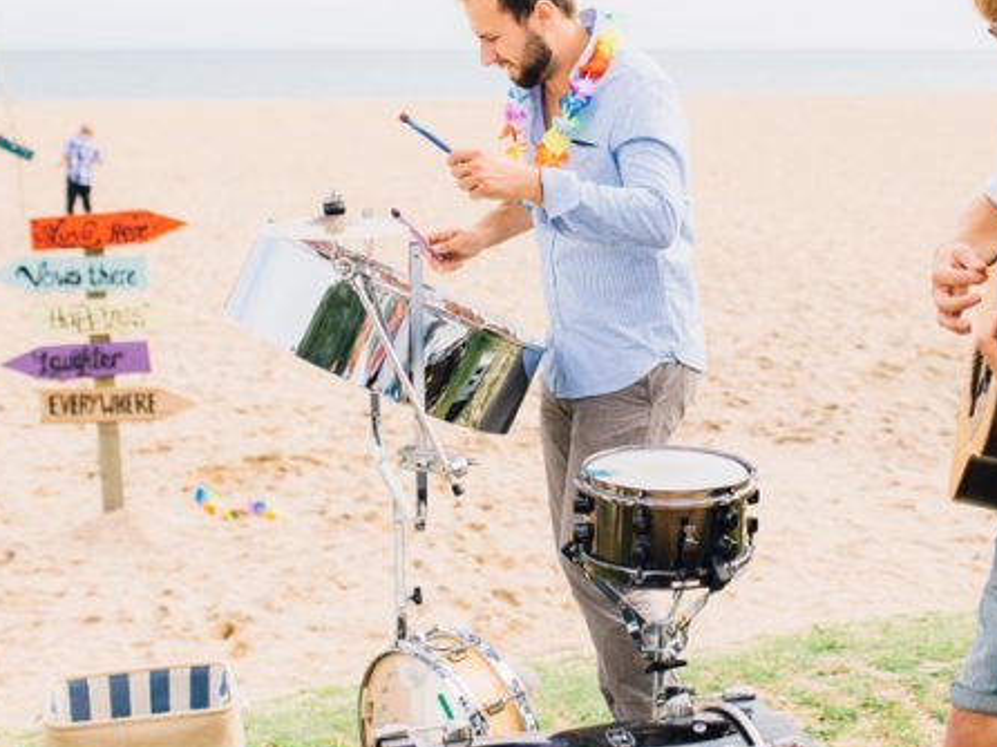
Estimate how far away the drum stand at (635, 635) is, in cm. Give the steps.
Edge pixels: (560, 556), (687, 697)
Actual size ~ 35.2 cm
Size in pixels = sqrt((687 - 560)**2 + (697 - 556)**2) = 190 px
Focal length ~ 1400 px
Depth = focal length * actual size / size in pixels = 1400 * 35.2 / 190 = 259.4 cm
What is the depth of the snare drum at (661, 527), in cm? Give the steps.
Edge pixels: (573, 518), (756, 518)
Actual size ~ 32.8 cm
Size in pixels = 756 - 573 = 183 px
Depth = focal length * actual size / size in pixels = 1400 * 32.8 / 183 = 250.9 cm
